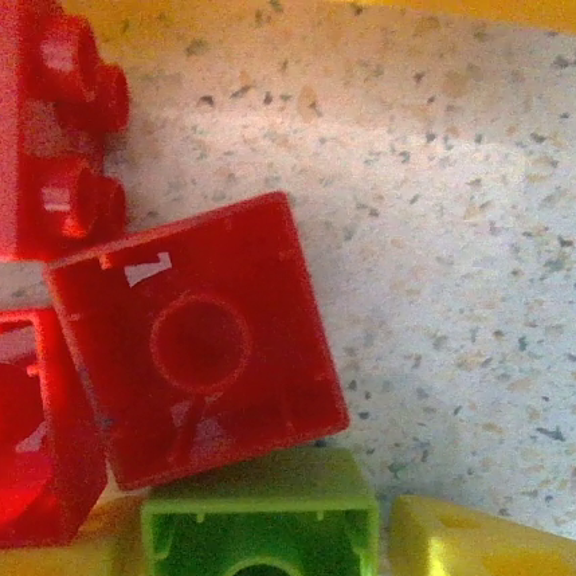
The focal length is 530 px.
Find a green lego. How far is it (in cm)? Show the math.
Location: (258, 539)
Edge pixels: (144, 545), (377, 545)
Apparent size = 377 - 144 = 233 px
Actual size: about 3.1 cm
Depth = focal length * actual size / apparent size = 530 * 3.1 / 233 = 7.1 cm
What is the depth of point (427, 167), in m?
0.087
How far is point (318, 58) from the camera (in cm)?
8.4
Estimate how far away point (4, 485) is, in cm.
7.4
